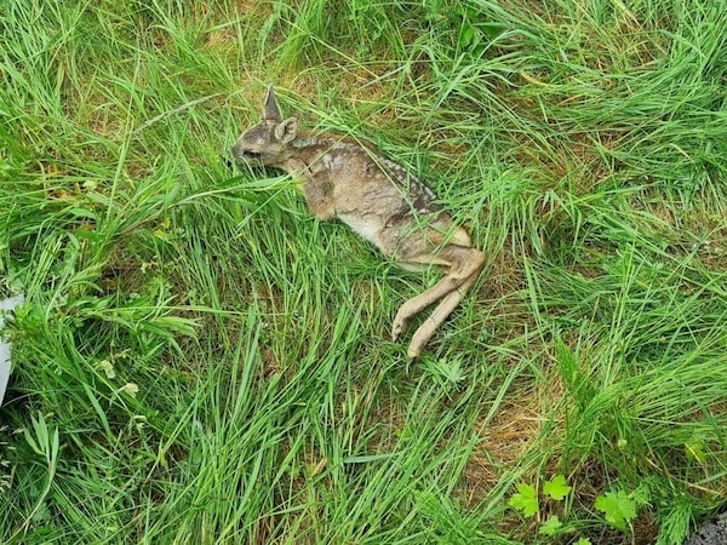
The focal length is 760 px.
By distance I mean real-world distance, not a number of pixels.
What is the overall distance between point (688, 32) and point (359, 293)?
1.70 meters

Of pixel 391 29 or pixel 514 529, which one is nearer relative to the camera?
pixel 514 529

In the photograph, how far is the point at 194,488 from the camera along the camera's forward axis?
2660mm

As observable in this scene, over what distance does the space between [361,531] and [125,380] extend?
1001mm

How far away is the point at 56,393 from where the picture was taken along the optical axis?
2.69 metres

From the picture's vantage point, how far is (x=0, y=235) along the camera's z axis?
2.93m

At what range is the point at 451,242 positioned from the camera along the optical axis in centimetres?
289

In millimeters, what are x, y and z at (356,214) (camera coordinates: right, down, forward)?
(-25, -225, 2968)

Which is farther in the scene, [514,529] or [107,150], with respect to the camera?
[107,150]

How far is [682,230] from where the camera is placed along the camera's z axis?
9.43 feet

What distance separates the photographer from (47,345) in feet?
8.64

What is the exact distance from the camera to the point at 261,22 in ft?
10.9

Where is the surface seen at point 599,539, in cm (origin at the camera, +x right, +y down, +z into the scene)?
(80, 91, 256)

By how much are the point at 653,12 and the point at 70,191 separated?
2.47 m

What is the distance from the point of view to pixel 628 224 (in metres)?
2.88

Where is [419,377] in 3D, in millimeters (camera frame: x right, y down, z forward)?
(210, 390, 2816)

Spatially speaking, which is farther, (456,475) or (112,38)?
(112,38)

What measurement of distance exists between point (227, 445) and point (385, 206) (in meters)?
1.07

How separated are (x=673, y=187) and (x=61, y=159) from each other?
8.05 feet

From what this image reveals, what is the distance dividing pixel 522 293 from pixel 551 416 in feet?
1.56

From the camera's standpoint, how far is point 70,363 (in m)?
2.66
